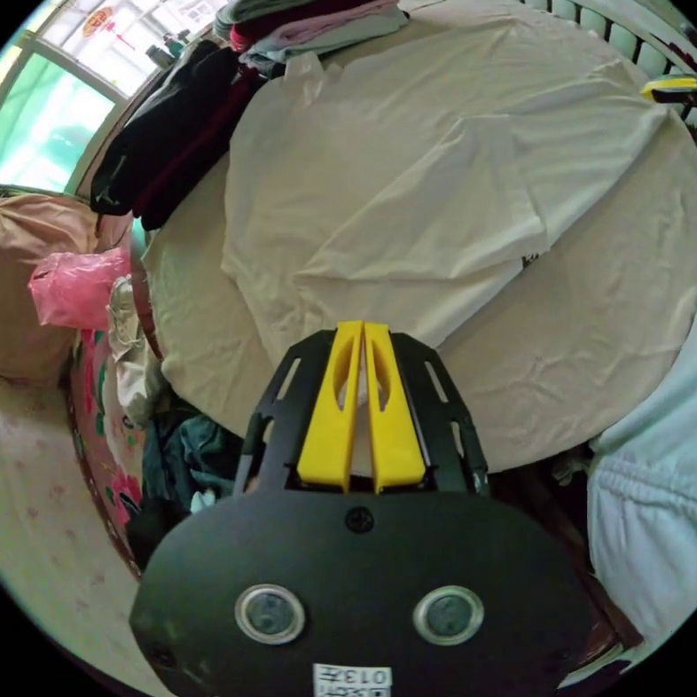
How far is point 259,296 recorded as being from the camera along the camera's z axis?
29.8 centimetres

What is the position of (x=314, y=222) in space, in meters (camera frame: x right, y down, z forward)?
(-0.044, -0.155, 0.283)

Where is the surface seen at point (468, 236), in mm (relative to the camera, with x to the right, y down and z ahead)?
(120, -111, 215)

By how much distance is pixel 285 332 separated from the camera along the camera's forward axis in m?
0.28

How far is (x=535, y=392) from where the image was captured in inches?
7.62

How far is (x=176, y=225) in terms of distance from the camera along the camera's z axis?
412 mm

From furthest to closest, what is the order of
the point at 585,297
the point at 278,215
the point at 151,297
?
the point at 151,297
the point at 278,215
the point at 585,297

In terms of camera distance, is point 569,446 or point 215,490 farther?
point 215,490

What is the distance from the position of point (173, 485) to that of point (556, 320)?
0.65 meters

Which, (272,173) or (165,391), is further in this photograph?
(165,391)

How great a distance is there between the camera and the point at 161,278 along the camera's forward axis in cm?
40.7

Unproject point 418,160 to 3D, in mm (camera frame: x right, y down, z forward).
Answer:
(83, -225, 238)

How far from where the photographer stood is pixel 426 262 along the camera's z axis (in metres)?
0.23

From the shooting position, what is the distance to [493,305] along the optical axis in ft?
0.69

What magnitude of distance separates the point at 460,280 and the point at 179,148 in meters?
0.56

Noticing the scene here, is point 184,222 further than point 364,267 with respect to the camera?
Yes

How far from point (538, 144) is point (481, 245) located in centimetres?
17.9

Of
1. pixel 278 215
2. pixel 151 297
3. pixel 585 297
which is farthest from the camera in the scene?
pixel 151 297

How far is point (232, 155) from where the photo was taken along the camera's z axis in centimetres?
31.2

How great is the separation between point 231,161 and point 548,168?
460 millimetres

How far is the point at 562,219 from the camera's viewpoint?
17.7 centimetres

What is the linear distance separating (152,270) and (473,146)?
2.008 ft

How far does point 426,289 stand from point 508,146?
8.47 inches
